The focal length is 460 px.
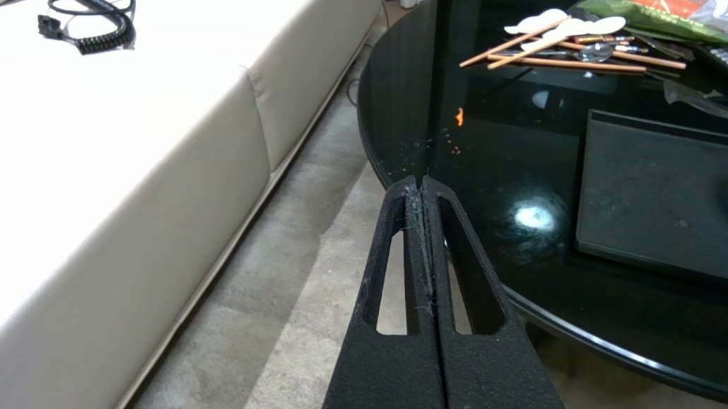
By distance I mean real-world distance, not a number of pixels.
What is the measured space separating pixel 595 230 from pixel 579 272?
0.06 meters

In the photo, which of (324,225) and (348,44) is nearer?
(324,225)

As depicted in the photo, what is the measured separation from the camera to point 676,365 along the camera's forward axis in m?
0.37

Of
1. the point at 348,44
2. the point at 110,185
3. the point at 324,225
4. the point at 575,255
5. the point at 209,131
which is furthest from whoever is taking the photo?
the point at 348,44

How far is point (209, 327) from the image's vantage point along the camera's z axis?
94.0cm

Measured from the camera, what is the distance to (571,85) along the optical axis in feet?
2.28

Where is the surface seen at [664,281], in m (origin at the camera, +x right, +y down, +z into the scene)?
(0.290, 0.074, 0.432)

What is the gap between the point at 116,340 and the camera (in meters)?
0.64

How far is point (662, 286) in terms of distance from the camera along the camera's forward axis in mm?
428

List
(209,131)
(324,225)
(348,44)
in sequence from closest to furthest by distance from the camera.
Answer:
(209,131) → (324,225) → (348,44)

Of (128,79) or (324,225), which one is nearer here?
(128,79)

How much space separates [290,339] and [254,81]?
503 millimetres

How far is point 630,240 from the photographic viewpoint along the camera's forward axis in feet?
1.53

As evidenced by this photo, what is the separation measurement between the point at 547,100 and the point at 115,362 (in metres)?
0.72

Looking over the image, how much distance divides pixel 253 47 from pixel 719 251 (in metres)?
0.80

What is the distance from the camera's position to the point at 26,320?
49.9 centimetres

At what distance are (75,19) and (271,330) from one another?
75.2 centimetres

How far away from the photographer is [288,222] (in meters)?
1.13

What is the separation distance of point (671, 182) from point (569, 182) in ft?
0.38

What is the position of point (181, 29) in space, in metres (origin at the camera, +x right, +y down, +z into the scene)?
(-0.366, -0.350, 0.945)

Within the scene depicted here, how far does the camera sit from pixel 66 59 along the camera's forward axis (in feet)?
2.86

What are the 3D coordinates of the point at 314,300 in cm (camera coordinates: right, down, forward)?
(-10.6, 20.3, 96.9)
